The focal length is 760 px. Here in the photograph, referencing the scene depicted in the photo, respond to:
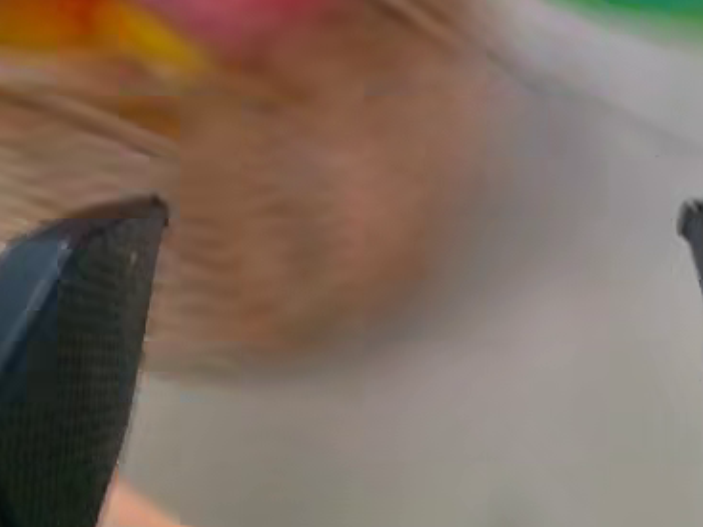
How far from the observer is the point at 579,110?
11.88 inches

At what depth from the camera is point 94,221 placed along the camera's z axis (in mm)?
84

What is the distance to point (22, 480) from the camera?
0.065 m

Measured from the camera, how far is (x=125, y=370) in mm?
88

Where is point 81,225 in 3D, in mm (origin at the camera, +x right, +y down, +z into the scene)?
(-29, -4, 81)

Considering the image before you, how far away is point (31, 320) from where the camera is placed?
6.6cm

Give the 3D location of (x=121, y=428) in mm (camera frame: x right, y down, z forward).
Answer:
(-26, 19, 88)

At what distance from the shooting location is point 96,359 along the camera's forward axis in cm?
7.9

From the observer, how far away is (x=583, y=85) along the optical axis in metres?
0.314

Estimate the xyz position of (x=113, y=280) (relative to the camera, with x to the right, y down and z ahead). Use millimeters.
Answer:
(-26, 2, 84)

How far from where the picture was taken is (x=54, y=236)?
0.254 ft

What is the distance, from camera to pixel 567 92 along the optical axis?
308 millimetres
